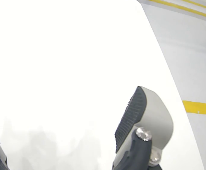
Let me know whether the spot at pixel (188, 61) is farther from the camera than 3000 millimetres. Nope
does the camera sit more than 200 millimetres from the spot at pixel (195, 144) Yep
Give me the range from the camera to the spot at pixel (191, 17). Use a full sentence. From the lens, the spot at pixel (191, 17) is about 2281 millimetres away.
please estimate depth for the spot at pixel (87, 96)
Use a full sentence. In this image, the depth of the spot at pixel (87, 96) is roughly 230 millimetres.
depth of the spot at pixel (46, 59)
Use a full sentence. The spot at pixel (46, 59) appears at a camera distance of 237 millimetres.
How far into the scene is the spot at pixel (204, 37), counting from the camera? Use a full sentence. The distance between the lens and the spot at pixel (204, 37) is 2088 millimetres.
